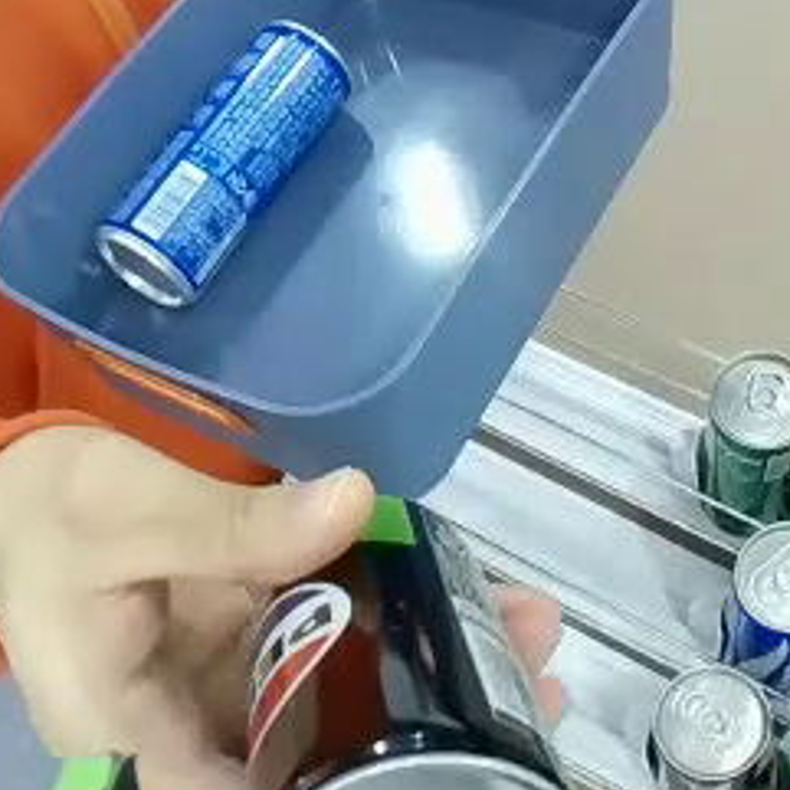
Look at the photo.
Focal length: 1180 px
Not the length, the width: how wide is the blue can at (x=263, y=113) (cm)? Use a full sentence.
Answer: To grasp the blue can at (x=263, y=113), the gripper must open about 4.9 centimetres.
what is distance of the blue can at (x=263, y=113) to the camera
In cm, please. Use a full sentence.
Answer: The blue can at (x=263, y=113) lies at roughly 49.5 centimetres from the camera.
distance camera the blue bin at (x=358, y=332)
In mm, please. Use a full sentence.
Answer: The blue bin at (x=358, y=332) lies at roughly 493 millimetres from the camera.
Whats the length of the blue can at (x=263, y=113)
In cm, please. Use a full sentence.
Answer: At full length, the blue can at (x=263, y=113) measures close to 13.8 centimetres.
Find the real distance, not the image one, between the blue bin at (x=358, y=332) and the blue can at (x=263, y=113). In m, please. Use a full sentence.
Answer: A straight line from the blue bin at (x=358, y=332) to the blue can at (x=263, y=113) would be 0.105 metres long.
